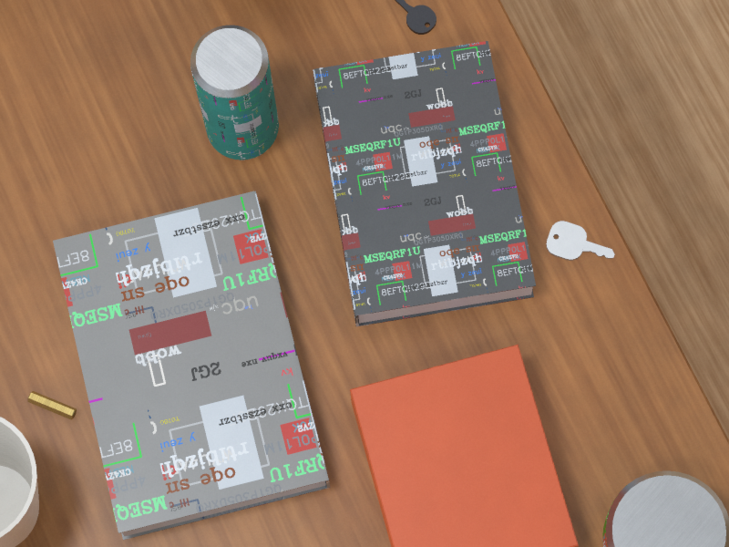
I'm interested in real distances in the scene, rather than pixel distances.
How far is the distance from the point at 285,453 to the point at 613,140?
2.808 feet

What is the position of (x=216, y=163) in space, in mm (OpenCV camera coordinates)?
(-108, -80, 1689)

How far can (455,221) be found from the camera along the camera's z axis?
64.63 inches

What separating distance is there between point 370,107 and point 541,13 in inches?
30.12

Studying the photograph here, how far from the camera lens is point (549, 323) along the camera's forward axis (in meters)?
1.650

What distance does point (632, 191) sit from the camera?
2339mm

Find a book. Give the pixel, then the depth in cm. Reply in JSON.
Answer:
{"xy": [189, 366], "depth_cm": 161.8}

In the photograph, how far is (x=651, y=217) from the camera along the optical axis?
2.331 m

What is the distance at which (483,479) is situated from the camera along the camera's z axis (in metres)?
1.577

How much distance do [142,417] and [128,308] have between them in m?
0.080

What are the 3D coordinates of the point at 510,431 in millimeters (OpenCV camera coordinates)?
(100, 108, 1586)

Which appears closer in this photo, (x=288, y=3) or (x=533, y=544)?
(x=533, y=544)

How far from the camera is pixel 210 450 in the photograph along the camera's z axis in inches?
63.02

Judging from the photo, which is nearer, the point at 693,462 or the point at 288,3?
the point at 693,462

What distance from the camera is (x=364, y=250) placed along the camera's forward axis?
163.7 cm

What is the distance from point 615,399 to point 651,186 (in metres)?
0.738

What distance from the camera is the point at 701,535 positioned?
1568 millimetres
